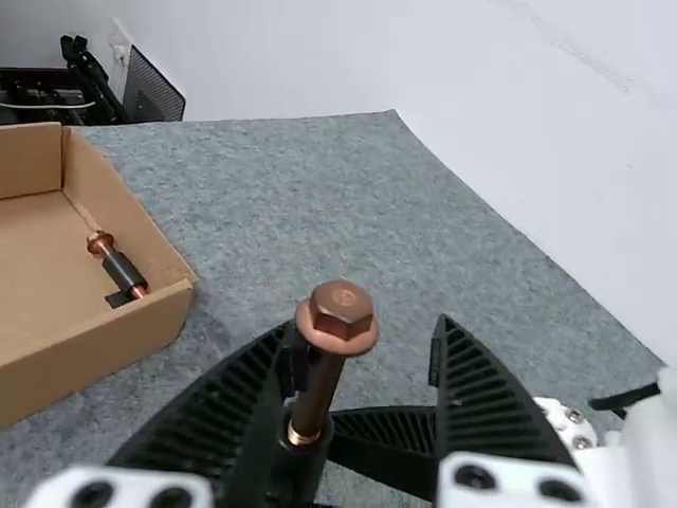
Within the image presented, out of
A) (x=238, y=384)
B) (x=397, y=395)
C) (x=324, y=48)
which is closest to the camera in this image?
(x=238, y=384)

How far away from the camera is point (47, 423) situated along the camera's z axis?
0.968 ft

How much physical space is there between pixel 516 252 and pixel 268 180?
1.074ft

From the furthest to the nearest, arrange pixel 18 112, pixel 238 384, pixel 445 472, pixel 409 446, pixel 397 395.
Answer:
pixel 18 112, pixel 397 395, pixel 409 446, pixel 238 384, pixel 445 472

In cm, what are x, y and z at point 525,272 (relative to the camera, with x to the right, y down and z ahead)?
(24.3, 3.2, 58.4)

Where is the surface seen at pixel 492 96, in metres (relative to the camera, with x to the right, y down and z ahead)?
(0.224, -0.200, 0.644)

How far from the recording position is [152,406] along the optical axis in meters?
0.326

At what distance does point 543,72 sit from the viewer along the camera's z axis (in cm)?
59.4

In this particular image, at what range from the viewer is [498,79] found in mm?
632

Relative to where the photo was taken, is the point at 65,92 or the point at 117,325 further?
the point at 65,92

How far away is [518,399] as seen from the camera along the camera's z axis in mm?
94

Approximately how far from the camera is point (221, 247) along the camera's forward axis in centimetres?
46.6

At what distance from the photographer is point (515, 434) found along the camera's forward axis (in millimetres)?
85

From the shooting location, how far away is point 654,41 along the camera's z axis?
0.514 meters

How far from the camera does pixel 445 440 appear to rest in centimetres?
8.5

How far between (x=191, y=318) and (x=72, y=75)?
1.217m

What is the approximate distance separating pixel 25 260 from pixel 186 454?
14.02 inches

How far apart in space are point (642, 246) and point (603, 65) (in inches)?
8.49

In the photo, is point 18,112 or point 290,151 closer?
point 290,151

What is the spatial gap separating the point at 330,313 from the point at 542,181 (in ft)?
1.953

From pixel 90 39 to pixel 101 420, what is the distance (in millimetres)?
1277

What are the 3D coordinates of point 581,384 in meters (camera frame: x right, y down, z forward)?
(0.252, 0.136, 0.473)

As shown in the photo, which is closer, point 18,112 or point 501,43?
point 501,43
